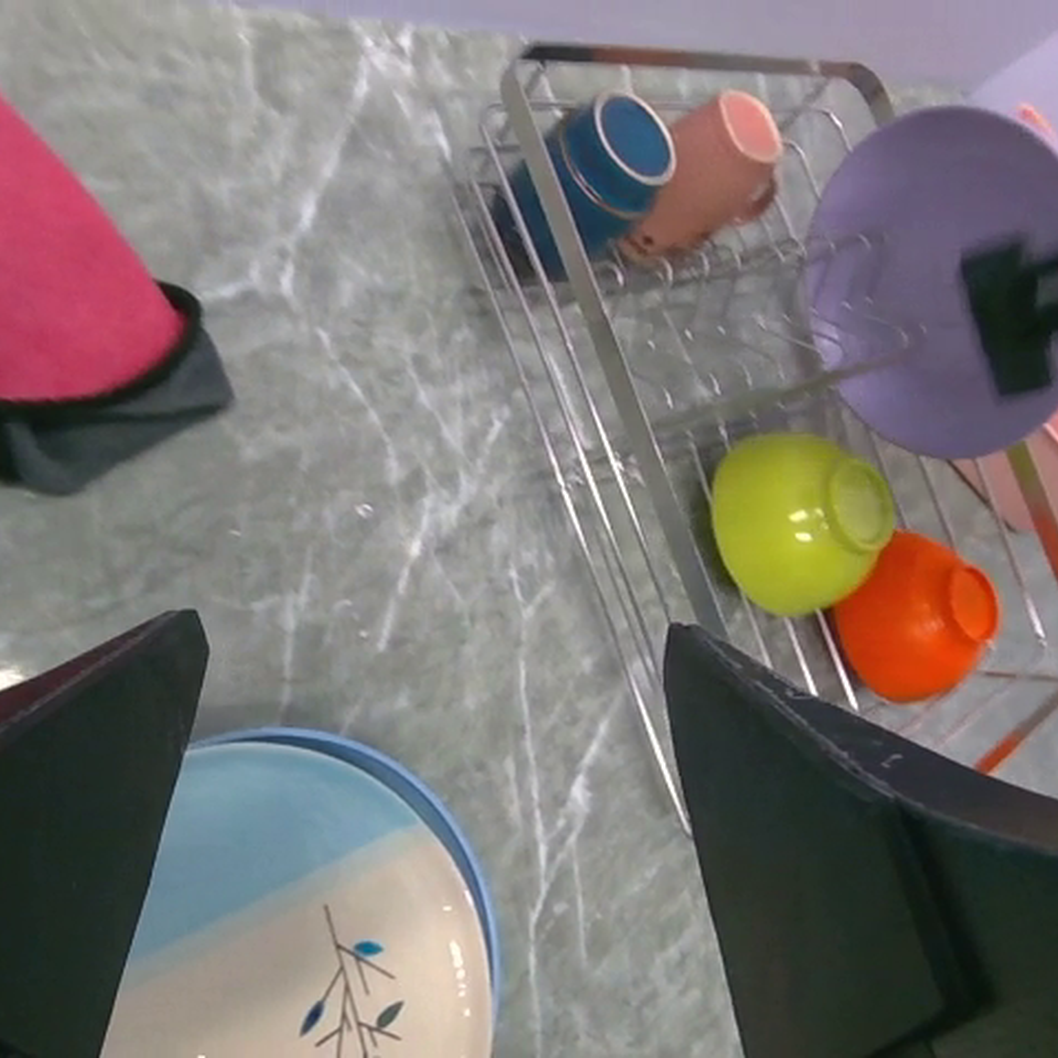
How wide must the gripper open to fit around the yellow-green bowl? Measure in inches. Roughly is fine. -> 4
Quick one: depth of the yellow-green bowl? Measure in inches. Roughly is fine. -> 18
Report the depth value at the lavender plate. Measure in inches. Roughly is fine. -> 19
